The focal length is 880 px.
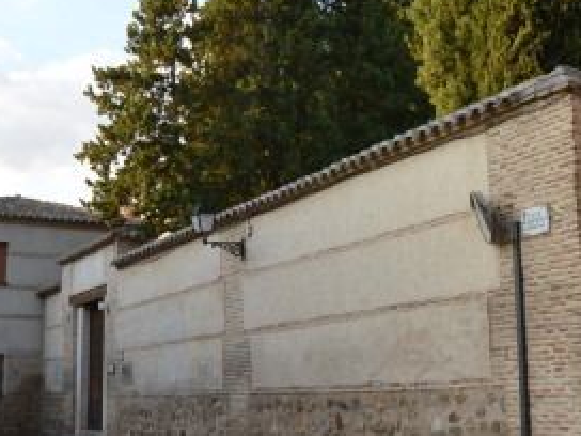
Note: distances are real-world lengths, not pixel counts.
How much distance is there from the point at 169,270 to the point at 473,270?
820 centimetres

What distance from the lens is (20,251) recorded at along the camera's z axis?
86.5 ft

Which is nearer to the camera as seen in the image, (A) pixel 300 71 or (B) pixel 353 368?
(B) pixel 353 368

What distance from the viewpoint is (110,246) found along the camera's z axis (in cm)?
1953

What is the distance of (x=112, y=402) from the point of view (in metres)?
18.6

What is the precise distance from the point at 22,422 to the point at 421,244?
1855cm

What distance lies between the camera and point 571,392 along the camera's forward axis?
815 centimetres

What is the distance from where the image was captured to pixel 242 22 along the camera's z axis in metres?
23.1

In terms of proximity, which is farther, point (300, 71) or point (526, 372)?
point (300, 71)

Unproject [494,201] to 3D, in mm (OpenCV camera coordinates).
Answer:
(2141, -169, 9160)

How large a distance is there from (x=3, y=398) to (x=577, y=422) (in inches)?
807

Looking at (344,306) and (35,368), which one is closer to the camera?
(344,306)

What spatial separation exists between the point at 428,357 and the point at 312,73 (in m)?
12.5

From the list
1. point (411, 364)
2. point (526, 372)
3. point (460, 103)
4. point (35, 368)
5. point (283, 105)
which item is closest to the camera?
point (526, 372)

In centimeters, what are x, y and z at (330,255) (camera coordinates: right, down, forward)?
(53, 49, 1181)

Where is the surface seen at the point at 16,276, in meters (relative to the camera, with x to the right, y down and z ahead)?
(-7.81, 1.64, 26.15)

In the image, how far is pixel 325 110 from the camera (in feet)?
67.7

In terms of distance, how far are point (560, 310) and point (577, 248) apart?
24.5 inches

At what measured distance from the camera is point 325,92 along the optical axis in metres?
20.9

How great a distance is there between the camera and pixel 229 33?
23.4 m

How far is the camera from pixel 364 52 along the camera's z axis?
21.8 meters

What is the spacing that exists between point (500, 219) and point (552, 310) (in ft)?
3.70

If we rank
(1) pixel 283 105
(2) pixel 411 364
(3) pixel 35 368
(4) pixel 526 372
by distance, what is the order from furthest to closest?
(3) pixel 35 368
(1) pixel 283 105
(2) pixel 411 364
(4) pixel 526 372
